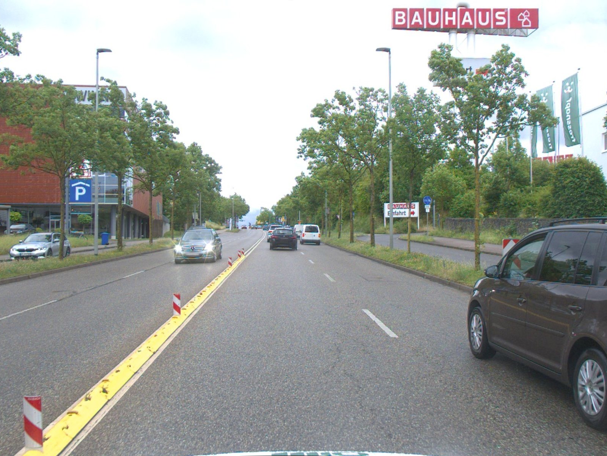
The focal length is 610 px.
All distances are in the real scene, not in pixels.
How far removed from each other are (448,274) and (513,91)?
576cm

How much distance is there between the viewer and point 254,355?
7.35 m

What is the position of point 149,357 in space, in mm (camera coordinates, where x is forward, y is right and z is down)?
(6986, -1761, 1406)

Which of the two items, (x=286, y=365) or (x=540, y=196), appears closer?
(x=286, y=365)

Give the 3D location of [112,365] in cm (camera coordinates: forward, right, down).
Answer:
(672, -211, 145)

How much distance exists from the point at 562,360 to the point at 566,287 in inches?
24.6

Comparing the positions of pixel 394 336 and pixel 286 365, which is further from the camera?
pixel 394 336

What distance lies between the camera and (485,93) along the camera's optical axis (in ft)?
58.3

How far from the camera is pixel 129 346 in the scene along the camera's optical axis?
308 inches

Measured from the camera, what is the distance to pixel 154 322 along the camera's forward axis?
31.6 feet

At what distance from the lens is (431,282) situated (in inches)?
726

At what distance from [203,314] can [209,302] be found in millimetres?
1639

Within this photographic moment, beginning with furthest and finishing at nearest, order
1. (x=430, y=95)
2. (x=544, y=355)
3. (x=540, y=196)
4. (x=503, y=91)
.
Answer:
(x=540, y=196) → (x=430, y=95) → (x=503, y=91) → (x=544, y=355)

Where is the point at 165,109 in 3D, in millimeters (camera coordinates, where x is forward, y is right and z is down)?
(35983, -8149, -6688)

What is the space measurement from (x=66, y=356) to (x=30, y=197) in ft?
234

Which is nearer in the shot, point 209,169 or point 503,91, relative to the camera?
point 503,91

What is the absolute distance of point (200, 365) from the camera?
6.87 meters

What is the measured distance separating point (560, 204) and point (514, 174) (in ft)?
34.7

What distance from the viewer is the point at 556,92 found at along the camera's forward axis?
38955 mm

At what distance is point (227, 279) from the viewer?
17.9 meters

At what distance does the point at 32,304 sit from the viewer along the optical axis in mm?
12624

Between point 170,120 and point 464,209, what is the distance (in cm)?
2824

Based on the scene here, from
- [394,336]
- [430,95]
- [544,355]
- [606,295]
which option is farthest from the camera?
[430,95]
